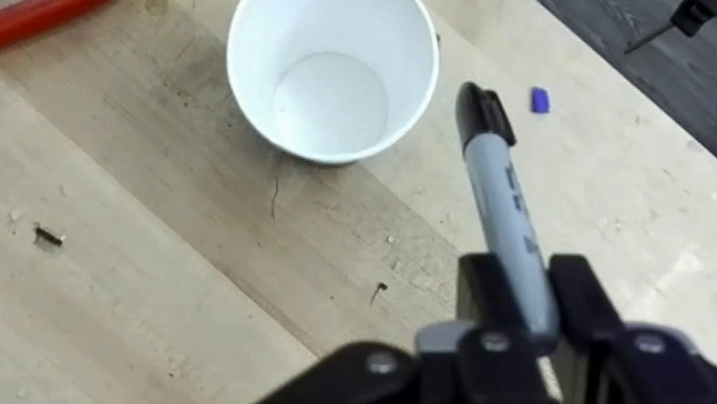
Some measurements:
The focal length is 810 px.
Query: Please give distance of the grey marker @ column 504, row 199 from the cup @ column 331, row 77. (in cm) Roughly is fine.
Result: ~28cm
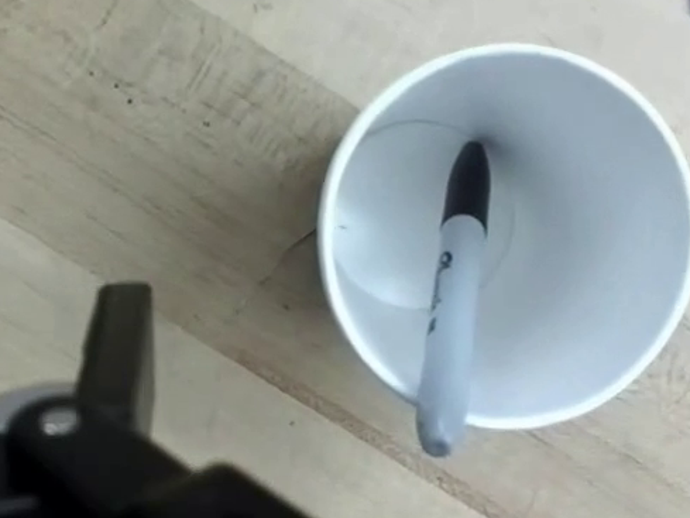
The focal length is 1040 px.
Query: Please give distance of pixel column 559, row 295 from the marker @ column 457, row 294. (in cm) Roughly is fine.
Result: ~5cm
